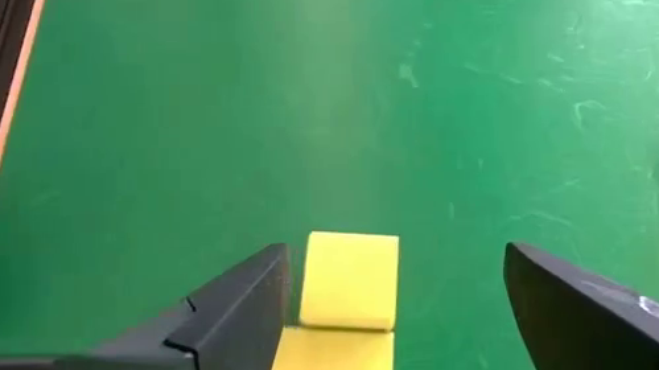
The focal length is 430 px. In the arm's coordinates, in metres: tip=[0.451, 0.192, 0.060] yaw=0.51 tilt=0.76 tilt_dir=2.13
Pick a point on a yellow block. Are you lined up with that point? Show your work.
Yellow block: pixel (350, 259)
Where the gripper would land if it went straight down: (402, 299)
Gap right in the picture ~ -0.017 m
Gap up in the picture ~ 0.008 m
Picture right, in the arm's axes = (cos(yaw), sin(yaw)) = (cos(0.51), sin(0.51)) = (0.873, 0.488)
Picture up, in the arm's axes = (-sin(yaw), cos(yaw)) = (-0.488, 0.873)
Move = gap right * picture right + gap up * picture up = -0.017 * (0.873, 0.488) + 0.008 * (-0.488, 0.873) = (-0.019, -0.001) m
Goal = tip + move = (0.451, 0.192) + (-0.019, -0.001) = (0.432, 0.191) m
Length of the move = sqrt((-0.019)**2 + (-0.001)**2) = 0.019 m
Lined up (within 0.02 m)? 0.019 < 0.02, so yes
